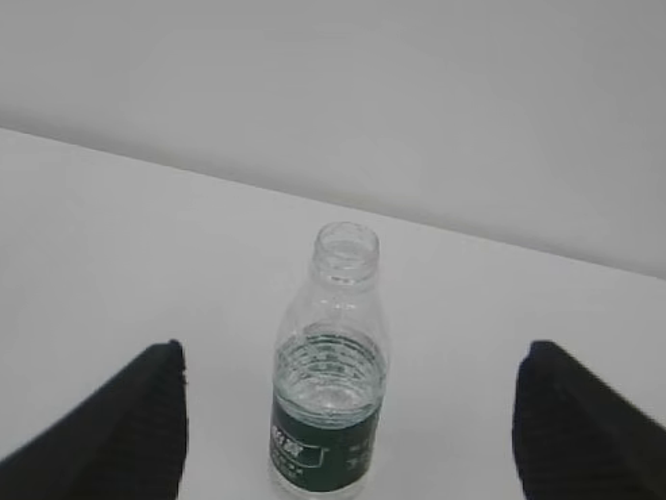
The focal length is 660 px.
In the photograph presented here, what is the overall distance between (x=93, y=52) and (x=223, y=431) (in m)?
0.37

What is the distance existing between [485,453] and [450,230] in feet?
0.83

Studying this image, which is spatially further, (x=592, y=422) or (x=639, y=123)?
(x=639, y=123)

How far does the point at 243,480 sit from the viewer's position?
0.39 m

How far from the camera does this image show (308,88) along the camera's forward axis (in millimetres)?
571

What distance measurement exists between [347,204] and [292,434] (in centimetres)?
33.0

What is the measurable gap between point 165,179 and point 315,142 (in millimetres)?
143

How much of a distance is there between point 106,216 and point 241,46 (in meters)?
0.18

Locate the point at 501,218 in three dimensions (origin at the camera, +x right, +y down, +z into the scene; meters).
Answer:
(0.156, -0.029, 0.607)

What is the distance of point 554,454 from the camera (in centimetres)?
10.1

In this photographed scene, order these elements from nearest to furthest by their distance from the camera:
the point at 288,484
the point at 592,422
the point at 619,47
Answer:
the point at 592,422
the point at 288,484
the point at 619,47

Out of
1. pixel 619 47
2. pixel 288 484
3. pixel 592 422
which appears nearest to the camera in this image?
pixel 592 422

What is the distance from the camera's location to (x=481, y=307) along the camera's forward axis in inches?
20.91

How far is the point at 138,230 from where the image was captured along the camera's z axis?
55.5 cm

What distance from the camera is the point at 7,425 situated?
403mm

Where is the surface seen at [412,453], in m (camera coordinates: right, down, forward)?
(0.050, 0.127, 0.418)

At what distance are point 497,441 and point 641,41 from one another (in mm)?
308

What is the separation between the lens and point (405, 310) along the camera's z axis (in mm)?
519

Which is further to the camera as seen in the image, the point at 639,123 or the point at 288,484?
the point at 639,123

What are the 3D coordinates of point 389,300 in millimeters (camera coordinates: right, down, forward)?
(45, 40, 525)

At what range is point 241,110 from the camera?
0.60 m

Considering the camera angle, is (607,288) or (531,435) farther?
(607,288)

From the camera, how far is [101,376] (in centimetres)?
43.8
